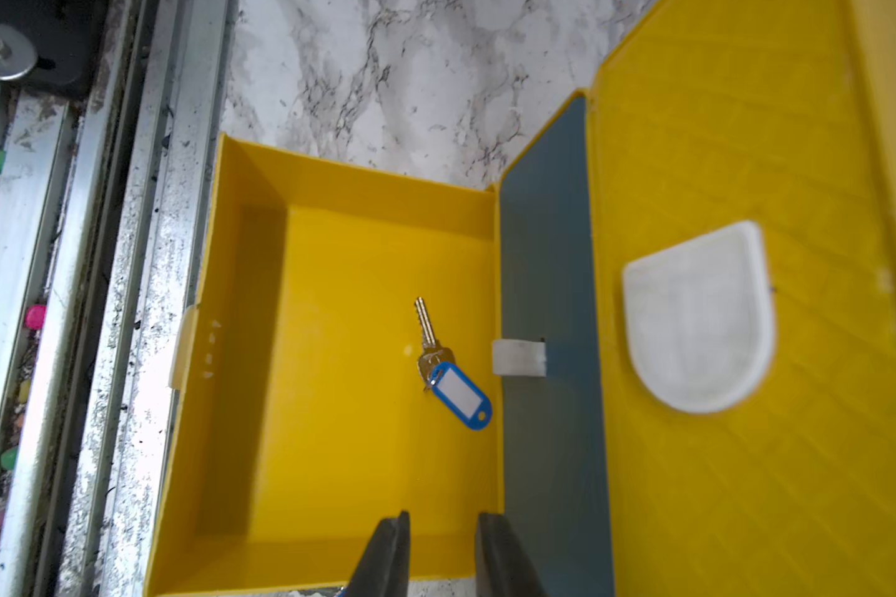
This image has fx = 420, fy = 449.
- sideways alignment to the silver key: right 0.1in
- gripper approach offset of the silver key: 6.5in
